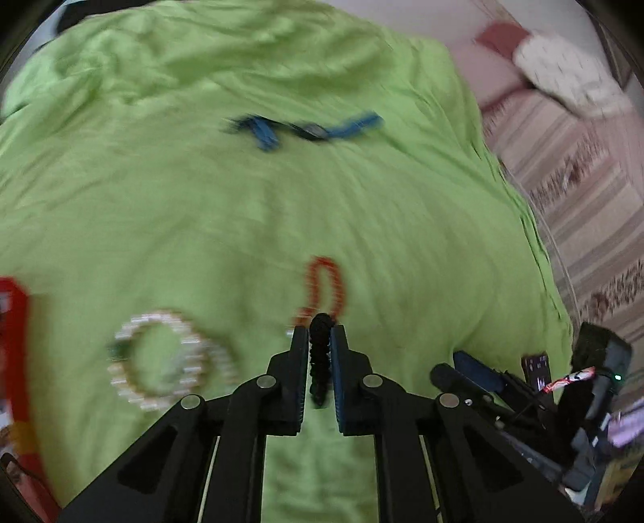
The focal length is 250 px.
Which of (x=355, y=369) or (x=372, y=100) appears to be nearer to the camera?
(x=355, y=369)

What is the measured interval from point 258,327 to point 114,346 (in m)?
0.11

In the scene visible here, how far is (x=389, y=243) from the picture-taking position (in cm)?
24.9

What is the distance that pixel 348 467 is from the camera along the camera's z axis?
0.13 meters

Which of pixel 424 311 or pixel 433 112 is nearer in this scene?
pixel 424 311

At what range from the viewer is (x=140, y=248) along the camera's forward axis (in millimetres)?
158

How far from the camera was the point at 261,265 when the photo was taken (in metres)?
0.19

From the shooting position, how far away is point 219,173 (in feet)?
0.71

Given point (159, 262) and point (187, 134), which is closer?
point (159, 262)

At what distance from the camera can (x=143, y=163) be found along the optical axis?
0.19 meters

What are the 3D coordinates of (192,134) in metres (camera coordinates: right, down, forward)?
(-0.151, -0.160, 0.234)

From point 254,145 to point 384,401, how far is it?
277 mm

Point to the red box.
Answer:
(16, 306)

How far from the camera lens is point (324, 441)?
14.1 centimetres

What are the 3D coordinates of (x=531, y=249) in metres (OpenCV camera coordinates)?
(0.419, -0.039, 0.357)

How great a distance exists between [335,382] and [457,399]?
4.4cm

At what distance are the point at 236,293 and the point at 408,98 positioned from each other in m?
0.41

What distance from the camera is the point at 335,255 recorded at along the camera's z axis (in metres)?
0.22
